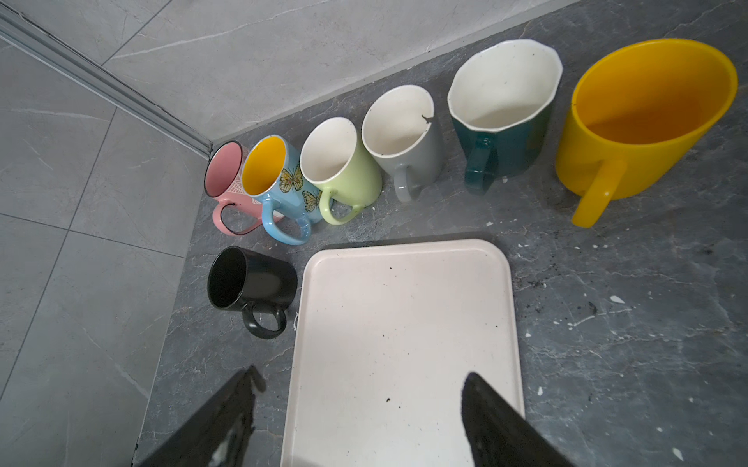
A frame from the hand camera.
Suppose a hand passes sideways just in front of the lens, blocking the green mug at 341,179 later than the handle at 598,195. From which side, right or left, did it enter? right
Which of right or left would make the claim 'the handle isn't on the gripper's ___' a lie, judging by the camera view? right
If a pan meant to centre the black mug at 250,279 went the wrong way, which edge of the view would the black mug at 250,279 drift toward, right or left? left
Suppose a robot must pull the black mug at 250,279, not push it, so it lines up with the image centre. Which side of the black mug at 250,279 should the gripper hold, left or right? right
